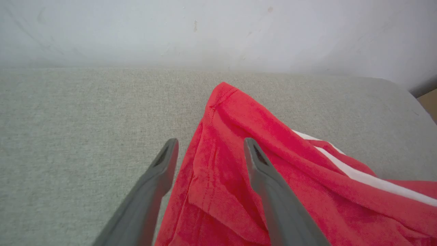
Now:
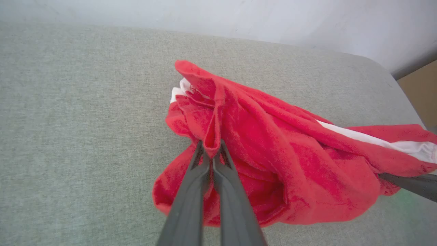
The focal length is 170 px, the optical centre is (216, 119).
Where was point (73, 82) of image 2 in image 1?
[62, 146]
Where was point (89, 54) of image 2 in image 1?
[82, 109]
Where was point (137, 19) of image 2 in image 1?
[142, 56]
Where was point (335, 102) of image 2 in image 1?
[357, 145]
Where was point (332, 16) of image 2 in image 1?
[347, 43]
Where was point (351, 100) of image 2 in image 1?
[376, 140]
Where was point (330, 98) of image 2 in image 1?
[352, 141]
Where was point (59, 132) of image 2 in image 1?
[41, 212]
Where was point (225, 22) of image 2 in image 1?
[232, 54]
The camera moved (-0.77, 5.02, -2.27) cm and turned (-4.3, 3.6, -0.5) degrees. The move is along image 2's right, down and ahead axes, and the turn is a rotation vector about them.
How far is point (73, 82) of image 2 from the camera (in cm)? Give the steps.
Match in image 1: (62, 146)
Lens distortion: small
Without the rotation = (62, 146) rotated by (4.3, -3.6, 0.5) degrees = (43, 133)
Shift in y = 133 - 82 = 51 px
Pixels from centre = 133 - 119 = 14 px
Depth = (focal length * move down - pixels from centre * move ahead) / shift = (170 * 5.02 - 14 * (-2.27)) / 51 = (853.4 - (-31.78)) / 51 = 885.18 / 51 = 17.4 cm
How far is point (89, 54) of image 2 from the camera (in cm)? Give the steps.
Match in image 1: (82, 109)
Lens distortion: small
Without the rotation = (82, 109) rotated by (4.3, -3.6, 0.5) degrees = (63, 94)
Shift in y = 94 - 54 = 40 px
Pixels from centre = 94 - 119 = -25 px
Depth = (focal length * move down - pixels from centre * move ahead) / shift = (170 * 5.02 - (-25) * (-2.27)) / 40 = (853.4 - 56.75) / 40 = 796.65 / 40 = 19.9 cm
